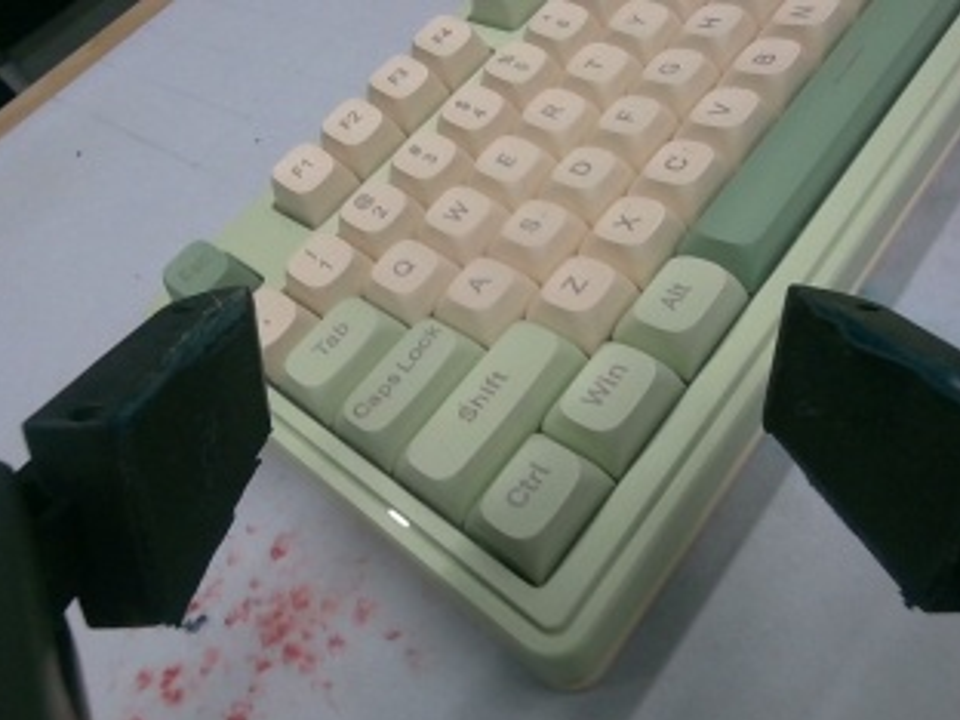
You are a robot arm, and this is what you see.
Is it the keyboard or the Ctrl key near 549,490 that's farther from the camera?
The keyboard.

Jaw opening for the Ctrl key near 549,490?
16 millimeters.

